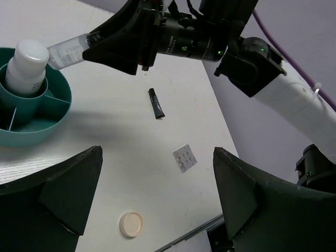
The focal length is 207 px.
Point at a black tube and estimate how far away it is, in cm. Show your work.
Position in the image: (155, 103)
Edges: (150, 88), (160, 117)
Size in pixels = √((160 − 150)² + (117 − 88)²) = 31 px
True size ≈ 9.7 cm
Distance = focal length × true size / size in pixels = 207 × 9.7 / 31 = 64.8 cm
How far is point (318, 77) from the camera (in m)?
0.69
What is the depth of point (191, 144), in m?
0.68
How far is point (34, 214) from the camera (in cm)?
7.4
